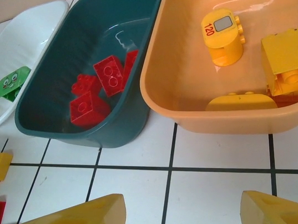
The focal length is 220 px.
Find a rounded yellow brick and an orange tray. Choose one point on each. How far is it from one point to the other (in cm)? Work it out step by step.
Rounded yellow brick: at (222, 35), depth: about 23.7 cm
Orange tray: at (166, 94), depth: about 24.4 cm
Offset in the image plane: about 8.8 cm
Depth offset = 24.4 - 23.7 = 0.7 cm
Straight-line distance = sqrt(offset in the image plane^2 + depth offset^2) = sqrt(8.8^2 + 0.7^2) = 8.8 cm
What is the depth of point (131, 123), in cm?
23.3
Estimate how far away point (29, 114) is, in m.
0.271
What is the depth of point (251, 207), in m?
0.080
